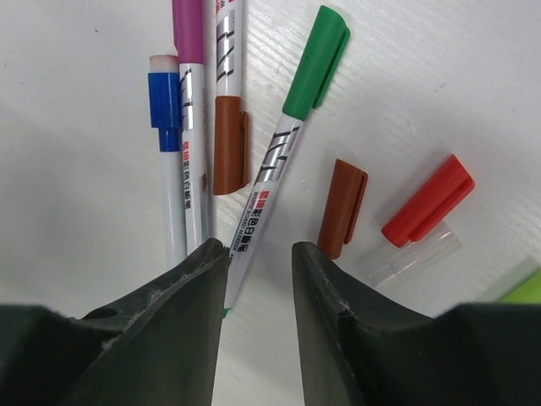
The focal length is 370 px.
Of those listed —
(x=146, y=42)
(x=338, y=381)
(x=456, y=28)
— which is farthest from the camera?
(x=146, y=42)

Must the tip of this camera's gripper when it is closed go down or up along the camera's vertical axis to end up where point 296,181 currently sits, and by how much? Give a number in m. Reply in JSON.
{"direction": "up", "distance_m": 0.027}

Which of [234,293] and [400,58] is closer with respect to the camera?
[400,58]

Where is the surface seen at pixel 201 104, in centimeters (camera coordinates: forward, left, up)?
(15.2, 2.9, 4.1)

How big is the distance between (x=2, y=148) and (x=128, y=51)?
8.7cm

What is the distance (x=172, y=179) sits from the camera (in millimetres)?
161

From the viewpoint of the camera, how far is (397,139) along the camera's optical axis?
149 millimetres

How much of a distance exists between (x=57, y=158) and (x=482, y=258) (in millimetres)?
201

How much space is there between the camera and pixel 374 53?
14.3cm

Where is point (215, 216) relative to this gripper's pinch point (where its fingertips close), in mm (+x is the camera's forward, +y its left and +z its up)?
(20, 21, 11)

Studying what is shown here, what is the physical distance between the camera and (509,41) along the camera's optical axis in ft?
0.440

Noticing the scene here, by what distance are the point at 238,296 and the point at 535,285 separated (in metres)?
0.126

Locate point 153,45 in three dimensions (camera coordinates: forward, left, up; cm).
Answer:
(15.7, 5.1, 6.9)

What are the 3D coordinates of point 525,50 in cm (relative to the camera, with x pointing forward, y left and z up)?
(13.4, -9.4, 5.6)

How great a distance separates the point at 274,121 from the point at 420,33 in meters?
0.065

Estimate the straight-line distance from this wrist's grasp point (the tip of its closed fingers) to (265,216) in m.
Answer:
0.017

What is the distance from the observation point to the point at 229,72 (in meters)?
0.146

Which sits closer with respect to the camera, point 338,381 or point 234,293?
point 338,381

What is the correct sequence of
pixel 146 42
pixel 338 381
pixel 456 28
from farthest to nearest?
pixel 146 42 > pixel 456 28 > pixel 338 381

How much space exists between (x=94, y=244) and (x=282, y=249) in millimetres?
98

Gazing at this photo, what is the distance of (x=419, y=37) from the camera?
0.455ft

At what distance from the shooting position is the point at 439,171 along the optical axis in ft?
0.472

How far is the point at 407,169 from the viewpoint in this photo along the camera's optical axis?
151mm

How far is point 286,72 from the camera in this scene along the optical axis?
0.150 meters

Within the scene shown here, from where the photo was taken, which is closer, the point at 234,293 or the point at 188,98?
the point at 188,98

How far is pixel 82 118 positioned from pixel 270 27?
9.8cm

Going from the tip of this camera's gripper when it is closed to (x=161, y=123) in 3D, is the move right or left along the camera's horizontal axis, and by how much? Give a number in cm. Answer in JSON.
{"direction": "left", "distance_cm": 4.1}
